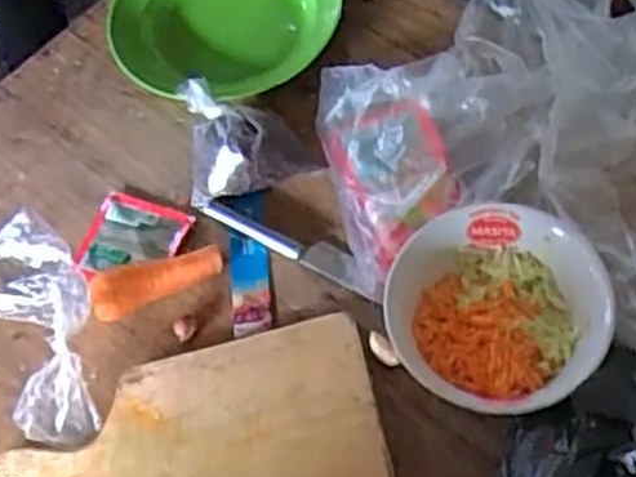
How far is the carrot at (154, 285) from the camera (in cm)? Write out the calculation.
Endpoints: (90, 300), (223, 267)
True size ≈ 10.8 cm
Apparent size = √((223 − 90)² + (300 − 267)²) = 137 px
Focal length ≈ 880 px
Depth = focal length × true size / apparent size = 880 × 10.8 / 137 = 69.4 cm
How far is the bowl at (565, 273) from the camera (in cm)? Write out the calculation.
Endpoints: (382, 306), (616, 306)
True size ≈ 17.0 cm
Apparent size = 616 − 382 = 234 px
Depth = focal length × true size / apparent size = 880 × 17.0 / 234 = 63.9 cm
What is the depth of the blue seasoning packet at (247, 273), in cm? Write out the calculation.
Endpoints: (243, 195), (255, 333)
True size ≈ 11.2 cm
Apparent size = √((255 − 243)² + (333 − 195)²) = 139 px
Depth = focal length × true size / apparent size = 880 × 11.2 / 139 = 70.9 cm
